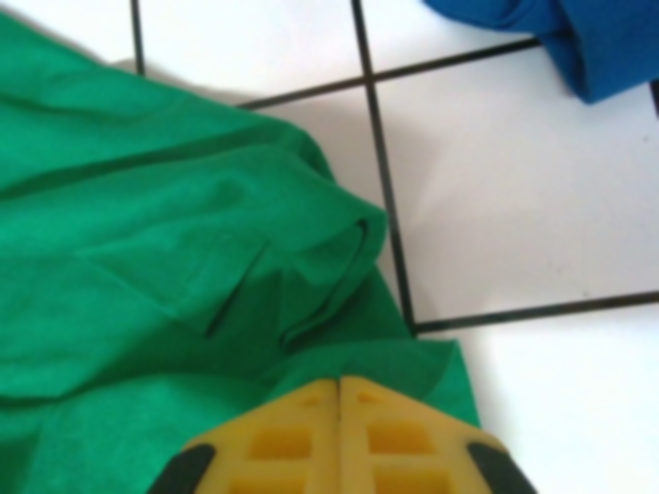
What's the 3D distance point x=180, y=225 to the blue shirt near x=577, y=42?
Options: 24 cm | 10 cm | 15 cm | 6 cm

15 cm

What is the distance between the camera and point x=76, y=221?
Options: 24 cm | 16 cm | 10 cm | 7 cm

16 cm

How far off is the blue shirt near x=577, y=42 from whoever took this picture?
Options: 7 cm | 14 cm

14 cm

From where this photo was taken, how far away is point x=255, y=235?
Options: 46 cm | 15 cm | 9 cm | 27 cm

15 cm

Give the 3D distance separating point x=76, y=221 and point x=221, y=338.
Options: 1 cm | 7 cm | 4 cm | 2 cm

7 cm

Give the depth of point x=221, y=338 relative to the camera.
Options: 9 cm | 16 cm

16 cm

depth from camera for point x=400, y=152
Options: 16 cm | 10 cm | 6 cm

16 cm

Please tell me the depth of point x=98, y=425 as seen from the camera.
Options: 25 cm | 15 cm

15 cm

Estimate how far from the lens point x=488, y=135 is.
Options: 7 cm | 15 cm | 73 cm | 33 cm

15 cm

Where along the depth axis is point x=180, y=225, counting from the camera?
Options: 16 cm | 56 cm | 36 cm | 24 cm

16 cm

